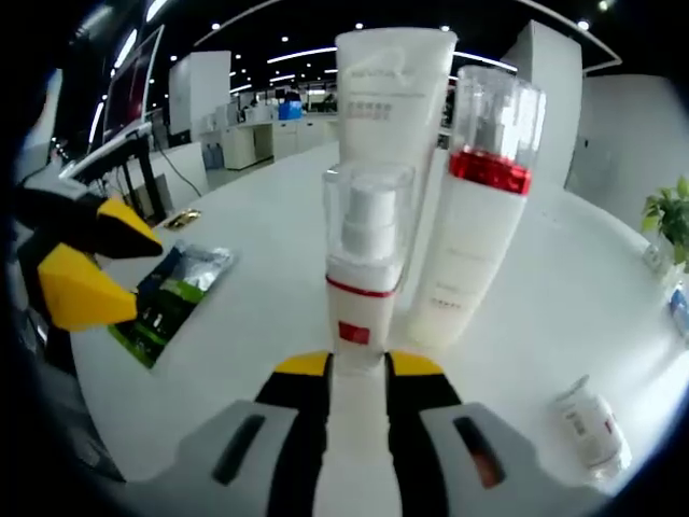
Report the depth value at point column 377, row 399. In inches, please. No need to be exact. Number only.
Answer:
5
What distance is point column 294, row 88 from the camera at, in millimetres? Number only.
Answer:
4316
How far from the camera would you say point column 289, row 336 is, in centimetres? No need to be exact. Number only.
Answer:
15
